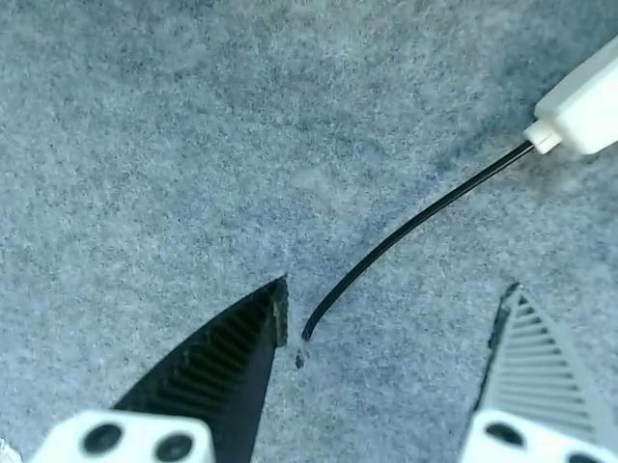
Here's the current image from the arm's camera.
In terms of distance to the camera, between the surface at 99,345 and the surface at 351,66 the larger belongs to the surface at 99,345.
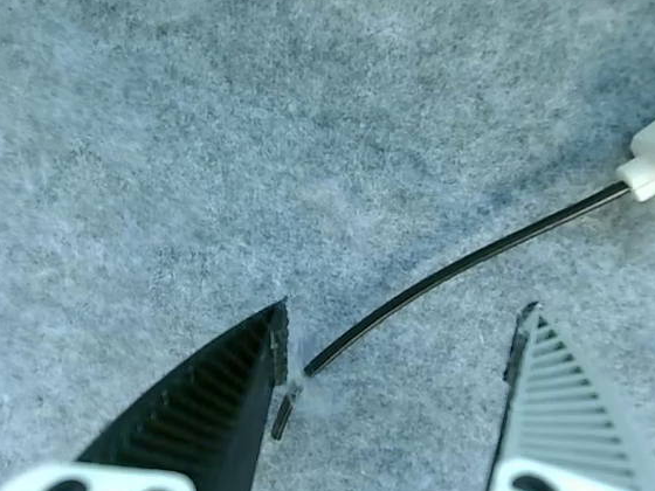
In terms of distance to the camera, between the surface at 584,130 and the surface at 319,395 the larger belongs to the surface at 319,395.
